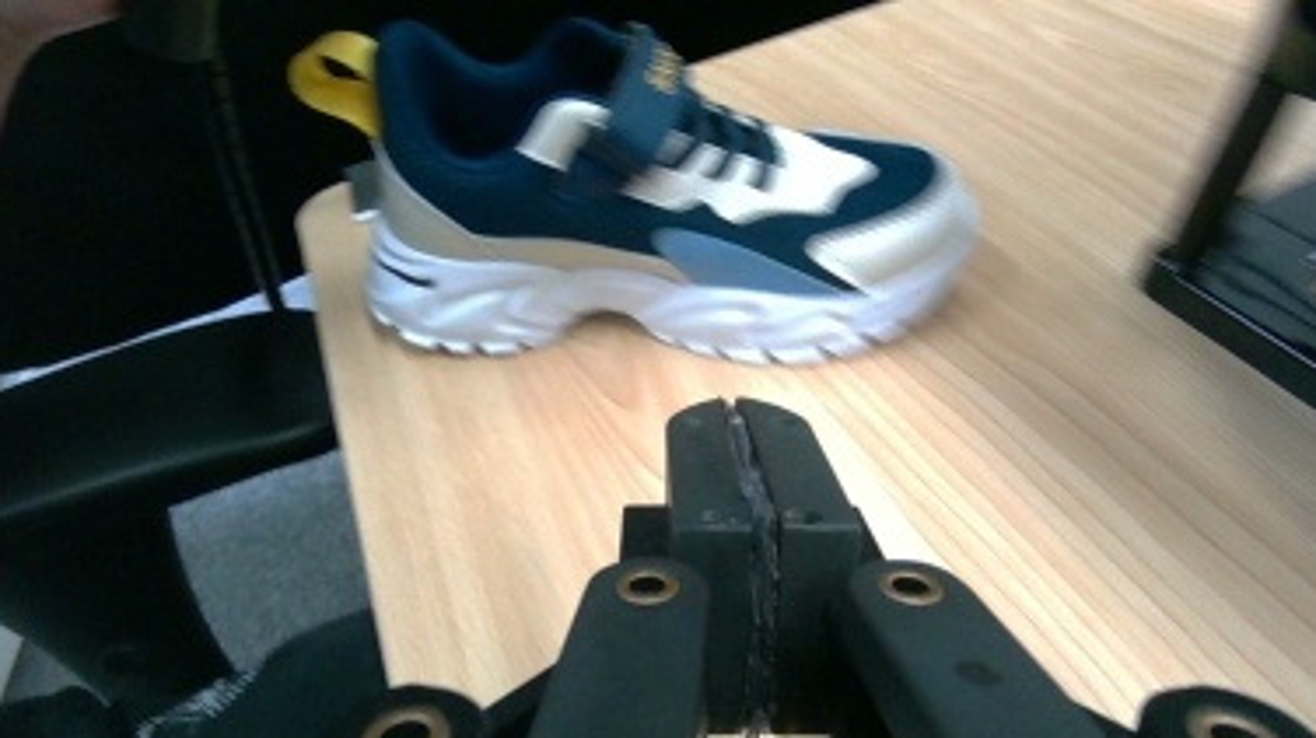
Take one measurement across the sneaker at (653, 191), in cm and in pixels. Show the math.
Actual size ≈ 20.2 cm
Endpoints: (379, 182), (973, 202)
Apparent size = √((973 − 379)² + (202 − 182)²) = 594 px
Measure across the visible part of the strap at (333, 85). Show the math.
Actual size ≈ 2.7 cm
Endpoints: (292, 88), (372, 84)
Apparent size = √((372 − 292)² + (88 − 84)²) = 80 px
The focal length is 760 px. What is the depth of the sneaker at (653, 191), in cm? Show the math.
Distance from the camera = focal length × actual size ÷ apparent size = 760 × 20.2 ÷ 594 = 25.8 cm
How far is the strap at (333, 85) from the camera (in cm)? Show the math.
Distance from the camera = focal length × actual size ÷ apparent size = 760 × 2.7 ÷ 80 = 25.6 cm
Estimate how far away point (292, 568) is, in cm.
101.7
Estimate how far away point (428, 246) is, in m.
0.26
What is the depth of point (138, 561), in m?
0.38
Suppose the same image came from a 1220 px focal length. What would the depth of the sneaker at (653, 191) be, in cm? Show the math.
Distance from the camera = focal length × actual size ÷ apparent size = 1220 × 20.2 ÷ 594 = 41.5 cm
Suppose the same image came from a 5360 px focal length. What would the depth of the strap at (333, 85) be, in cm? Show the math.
Distance from the camera = focal length × actual size ÷ apparent size = 5360 × 2.7 ÷ 80 = 180.9 cm
